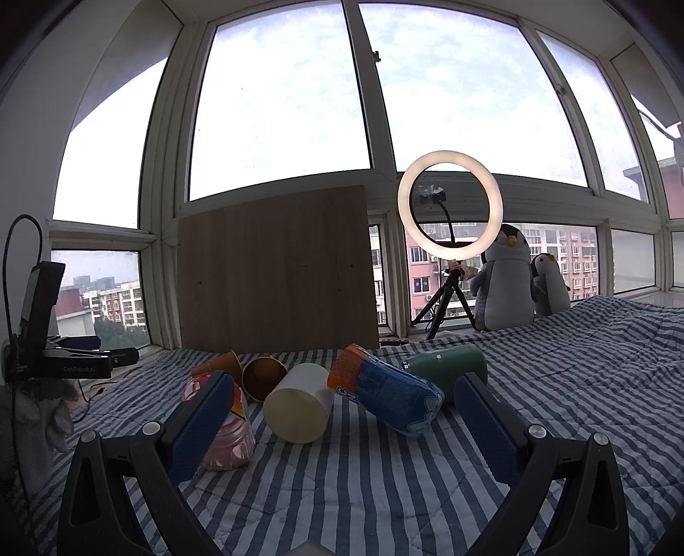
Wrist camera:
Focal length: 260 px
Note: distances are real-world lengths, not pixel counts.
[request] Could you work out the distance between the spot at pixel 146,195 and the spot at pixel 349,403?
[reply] 86.4 cm
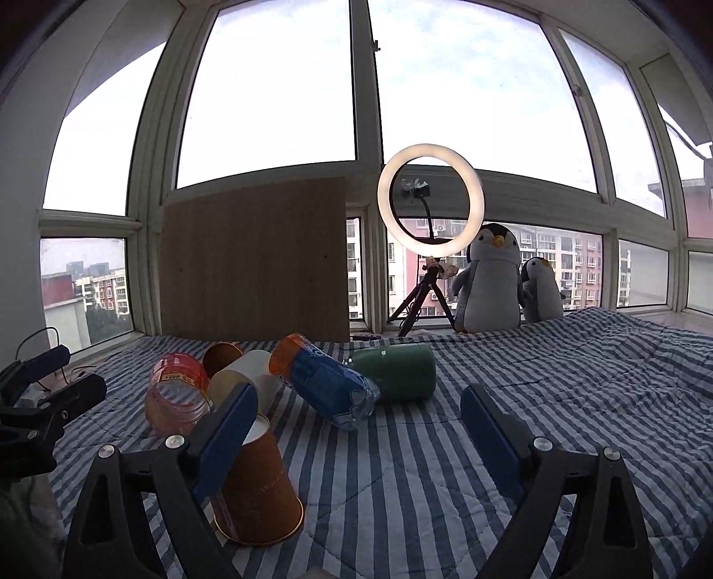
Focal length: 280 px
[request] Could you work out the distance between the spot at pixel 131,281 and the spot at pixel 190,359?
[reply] 64.7 cm
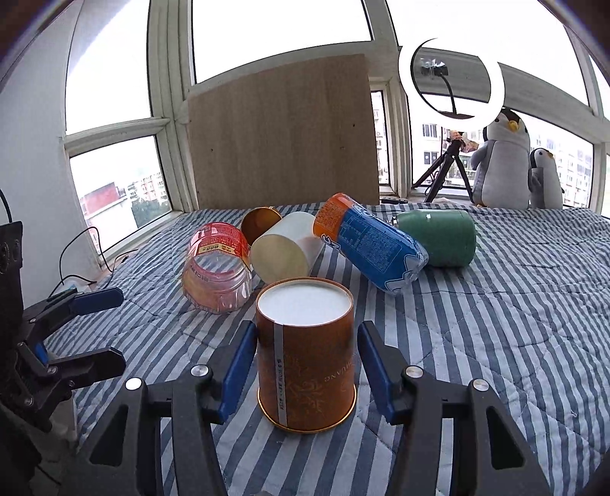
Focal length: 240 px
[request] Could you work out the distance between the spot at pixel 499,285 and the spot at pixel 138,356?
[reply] 43.7 cm
